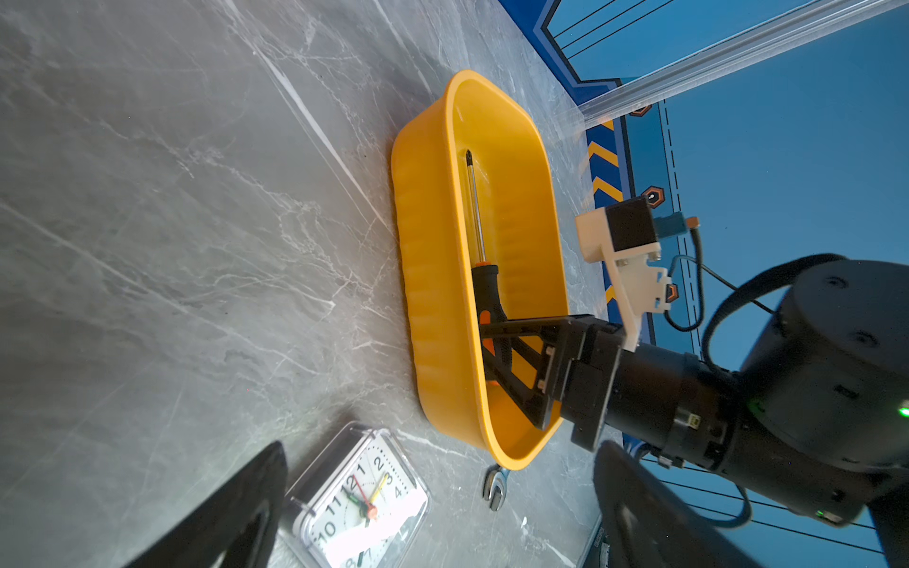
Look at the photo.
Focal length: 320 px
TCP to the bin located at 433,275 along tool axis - 118 millimeters
